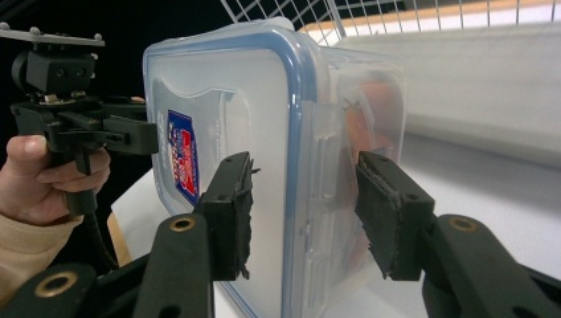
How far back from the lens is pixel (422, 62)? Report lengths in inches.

12.5 inches

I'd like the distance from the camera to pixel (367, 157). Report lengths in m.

0.092 meters

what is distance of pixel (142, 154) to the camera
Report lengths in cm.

21.0 centimeters

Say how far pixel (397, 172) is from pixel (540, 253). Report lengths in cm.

16.5 centimeters

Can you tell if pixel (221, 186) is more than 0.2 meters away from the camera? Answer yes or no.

No

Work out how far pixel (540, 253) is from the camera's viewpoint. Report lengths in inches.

6.9 inches

